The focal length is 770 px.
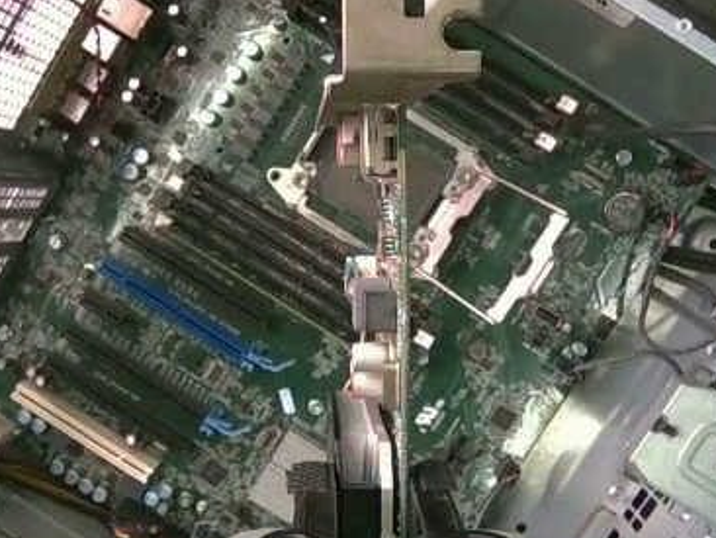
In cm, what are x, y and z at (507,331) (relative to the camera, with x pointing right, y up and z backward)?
(7.8, -3.2, -40.5)

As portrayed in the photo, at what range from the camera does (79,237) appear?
1.334ft

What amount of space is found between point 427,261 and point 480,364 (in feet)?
0.207

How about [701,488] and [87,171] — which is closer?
[701,488]

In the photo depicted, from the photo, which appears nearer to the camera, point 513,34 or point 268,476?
point 513,34

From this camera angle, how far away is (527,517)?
1.400 ft

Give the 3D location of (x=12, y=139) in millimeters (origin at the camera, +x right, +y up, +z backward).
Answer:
(-169, 63, -369)

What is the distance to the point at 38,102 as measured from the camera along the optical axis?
0.369 m

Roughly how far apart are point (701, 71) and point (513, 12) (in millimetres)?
107

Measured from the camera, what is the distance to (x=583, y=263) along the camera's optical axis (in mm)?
401

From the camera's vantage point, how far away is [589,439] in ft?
1.381

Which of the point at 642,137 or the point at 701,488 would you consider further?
the point at 642,137

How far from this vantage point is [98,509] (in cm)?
41.2

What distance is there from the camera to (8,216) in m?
0.368

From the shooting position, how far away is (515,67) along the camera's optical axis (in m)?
0.391

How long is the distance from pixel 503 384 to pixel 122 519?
211mm

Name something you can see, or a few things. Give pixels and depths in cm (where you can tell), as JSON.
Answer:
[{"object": "gpu", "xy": [382, 290]}, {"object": "motherboard", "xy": [222, 139], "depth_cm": 39.8}]
